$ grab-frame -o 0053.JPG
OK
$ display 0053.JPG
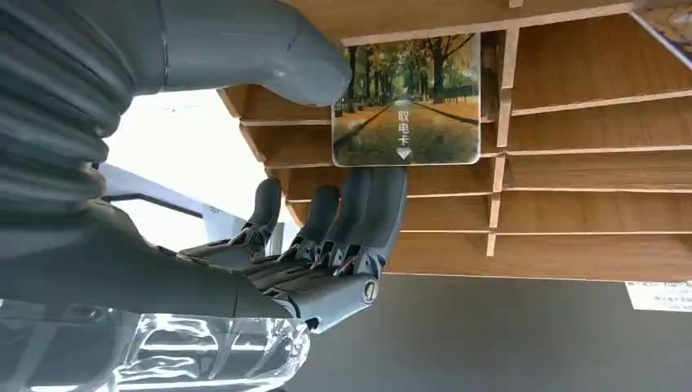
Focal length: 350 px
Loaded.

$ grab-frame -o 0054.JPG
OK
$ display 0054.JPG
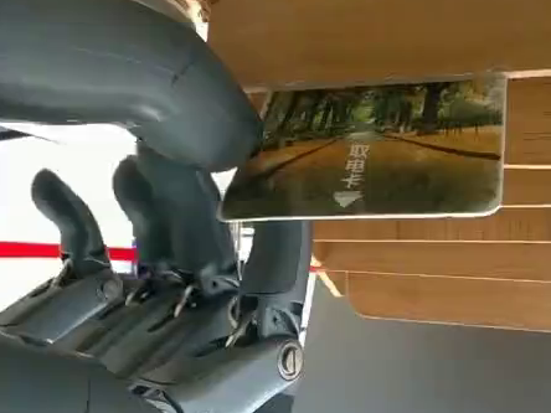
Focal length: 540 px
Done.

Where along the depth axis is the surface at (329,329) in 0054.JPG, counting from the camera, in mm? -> 358
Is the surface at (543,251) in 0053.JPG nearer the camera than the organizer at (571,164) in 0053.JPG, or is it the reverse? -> organizer at (571,164) in 0053.JPG
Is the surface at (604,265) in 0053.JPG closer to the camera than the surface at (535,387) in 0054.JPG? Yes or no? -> Yes.
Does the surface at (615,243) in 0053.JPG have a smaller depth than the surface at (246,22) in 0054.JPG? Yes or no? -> No.
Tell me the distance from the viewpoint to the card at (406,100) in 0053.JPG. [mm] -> 129
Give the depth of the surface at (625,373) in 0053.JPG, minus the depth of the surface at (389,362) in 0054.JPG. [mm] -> -97
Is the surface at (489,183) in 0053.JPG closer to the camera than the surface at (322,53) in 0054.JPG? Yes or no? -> No.
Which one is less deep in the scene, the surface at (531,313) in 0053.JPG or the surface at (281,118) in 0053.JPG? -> surface at (281,118) in 0053.JPG
